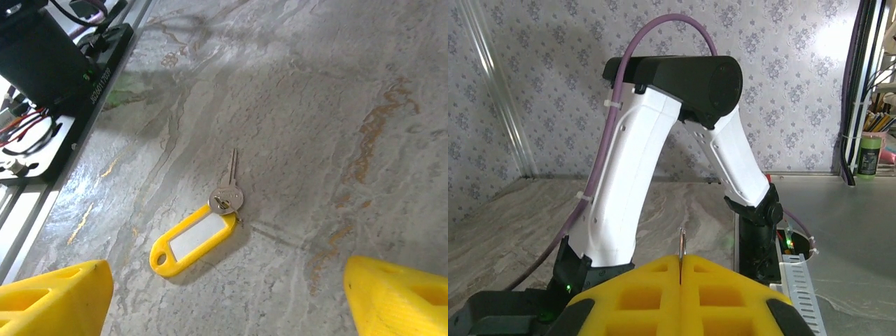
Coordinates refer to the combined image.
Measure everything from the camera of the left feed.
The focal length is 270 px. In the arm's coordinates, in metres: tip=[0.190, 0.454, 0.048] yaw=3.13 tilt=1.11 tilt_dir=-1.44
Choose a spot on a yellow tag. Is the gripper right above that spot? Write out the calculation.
Yellow tag: at (193, 241)
Spot straight below the gripper: (245, 291)
Error right in the picture ~ -0.024 m
Error up in the picture ~ 0.024 m
Picture right, in the arm's axes = (cos(yaw), sin(yaw)) = (cos(3.13), sin(3.13)) = (-1.000, 0.012)
Picture up, in the arm's axes = (-sin(yaw), cos(yaw)) = (-0.012, -1.000)
Move = error right * picture right + error up * picture up = -0.024 * (-1.000, 0.012) + 0.024 * (-0.012, -1.000) = (0.024, -0.024) m
Goal = tip + move = (0.190, 0.454) + (0.024, -0.024) = (0.214, 0.430) m
Distance to move = sqrt(0.024**2 + (-0.024)**2) = 0.034 m
Lined up (within 0.02 m)? 0.034 >= 0.02, so no
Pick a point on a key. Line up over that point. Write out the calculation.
Key: at (226, 190)
Spot straight below the gripper: (245, 291)
Error right in the picture ~ -0.007 m
Error up in the picture ~ 0.048 m
Picture right, in the arm's axes = (cos(yaw), sin(yaw)) = (cos(3.13), sin(3.13)) = (-1.000, 0.012)
Picture up, in the arm's axes = (-sin(yaw), cos(yaw)) = (-0.012, -1.000)
Move = error right * picture right + error up * picture up = -0.007 * (-1.000, 0.012) + 0.048 * (-0.012, -1.000) = (0.006, -0.048) m
Goal = tip + move = (0.190, 0.454) + (0.006, -0.048) = (0.196, 0.406) m
Distance to move = sqrt(0.006**2 + (-0.048)**2) = 0.048 m
Already lined up (within 0.02 m)? 0.048 >= 0.02, so no
